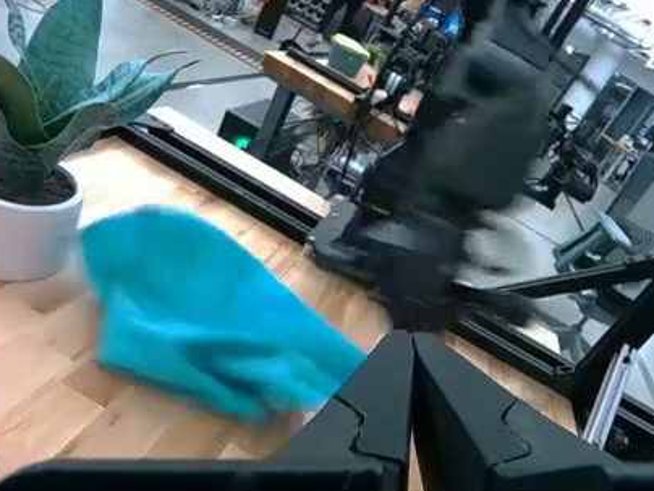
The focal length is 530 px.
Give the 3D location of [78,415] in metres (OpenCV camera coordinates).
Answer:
(-0.174, 0.120, 0.378)

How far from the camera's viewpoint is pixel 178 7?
5031 mm

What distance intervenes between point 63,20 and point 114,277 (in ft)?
0.71

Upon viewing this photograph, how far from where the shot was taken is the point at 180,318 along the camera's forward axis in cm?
46.3

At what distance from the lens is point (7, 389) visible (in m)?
0.37

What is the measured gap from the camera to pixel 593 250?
224.3cm

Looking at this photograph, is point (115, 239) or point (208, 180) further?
point (208, 180)

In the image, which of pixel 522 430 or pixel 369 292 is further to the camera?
pixel 369 292

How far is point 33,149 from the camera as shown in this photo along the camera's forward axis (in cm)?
42.0

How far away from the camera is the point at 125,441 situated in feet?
1.23

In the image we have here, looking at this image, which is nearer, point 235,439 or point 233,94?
point 235,439

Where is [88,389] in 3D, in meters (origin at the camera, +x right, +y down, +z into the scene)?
(-0.176, 0.107, 0.399)

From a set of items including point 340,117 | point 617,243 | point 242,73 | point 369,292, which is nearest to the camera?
point 369,292

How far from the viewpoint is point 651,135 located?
372.6cm

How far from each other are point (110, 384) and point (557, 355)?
1.935 ft

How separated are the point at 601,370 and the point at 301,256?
16.78 inches

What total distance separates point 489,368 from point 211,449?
400 millimetres

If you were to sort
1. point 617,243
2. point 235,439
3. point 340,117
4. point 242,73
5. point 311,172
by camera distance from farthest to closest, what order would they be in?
point 242,73 > point 311,172 > point 617,243 > point 340,117 > point 235,439

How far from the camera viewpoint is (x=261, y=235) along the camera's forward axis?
2.298ft

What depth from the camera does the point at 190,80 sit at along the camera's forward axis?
3649 mm

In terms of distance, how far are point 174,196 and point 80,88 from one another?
0.23 m

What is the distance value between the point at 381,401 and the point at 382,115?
1654 mm

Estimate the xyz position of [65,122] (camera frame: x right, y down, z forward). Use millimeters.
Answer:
(-196, -92, 416)
